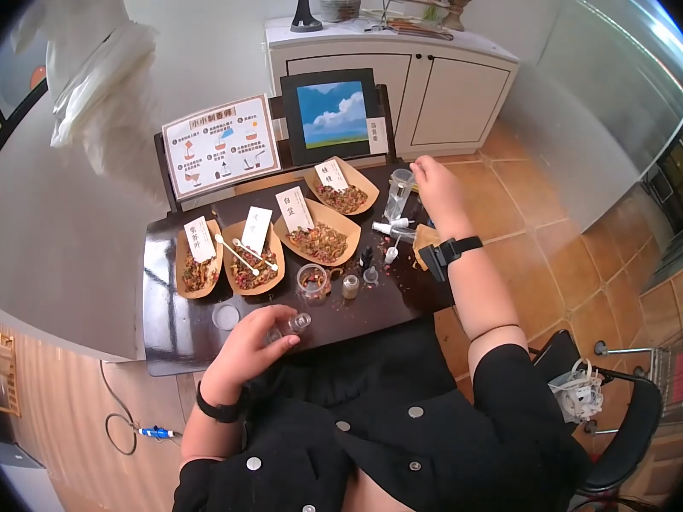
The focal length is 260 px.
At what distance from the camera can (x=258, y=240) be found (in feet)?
1.77

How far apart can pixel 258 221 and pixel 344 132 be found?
0.33m

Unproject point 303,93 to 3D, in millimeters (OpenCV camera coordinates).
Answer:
(-98, -417, 577)

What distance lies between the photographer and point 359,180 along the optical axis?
616mm

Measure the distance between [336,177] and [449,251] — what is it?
0.34 metres

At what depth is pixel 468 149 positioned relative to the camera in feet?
5.18

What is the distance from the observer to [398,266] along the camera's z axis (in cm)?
54.5

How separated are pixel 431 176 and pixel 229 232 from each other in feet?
1.41

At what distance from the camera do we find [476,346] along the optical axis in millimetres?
359

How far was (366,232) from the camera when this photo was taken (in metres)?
0.59

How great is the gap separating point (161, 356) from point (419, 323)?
0.56 meters

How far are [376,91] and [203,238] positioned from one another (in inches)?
22.99

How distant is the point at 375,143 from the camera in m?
0.67

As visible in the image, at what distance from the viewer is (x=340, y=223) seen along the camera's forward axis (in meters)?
0.57

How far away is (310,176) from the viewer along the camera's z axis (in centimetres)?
62.0

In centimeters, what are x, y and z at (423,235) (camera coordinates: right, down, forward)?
(18.4, -4.5, 56.9)

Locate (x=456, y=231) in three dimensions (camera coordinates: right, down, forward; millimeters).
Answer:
(186, -39, 396)

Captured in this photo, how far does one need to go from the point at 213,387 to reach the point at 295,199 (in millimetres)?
412
